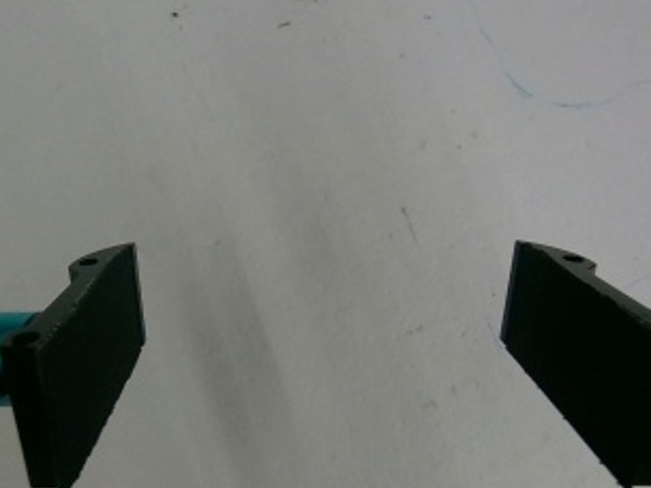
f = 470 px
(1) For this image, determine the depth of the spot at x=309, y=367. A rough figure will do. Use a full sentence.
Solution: The picture puts the spot at x=309, y=367 at a depth of 0.17 m.
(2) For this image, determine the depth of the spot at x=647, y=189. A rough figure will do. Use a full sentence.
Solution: The picture puts the spot at x=647, y=189 at a depth of 0.20 m.
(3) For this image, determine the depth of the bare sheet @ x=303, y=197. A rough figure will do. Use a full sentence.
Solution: The picture puts the bare sheet @ x=303, y=197 at a depth of 0.17 m.
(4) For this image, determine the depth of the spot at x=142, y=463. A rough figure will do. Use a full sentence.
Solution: The picture puts the spot at x=142, y=463 at a depth of 0.15 m.
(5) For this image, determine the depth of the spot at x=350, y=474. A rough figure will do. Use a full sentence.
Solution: The picture puts the spot at x=350, y=474 at a depth of 0.17 m.
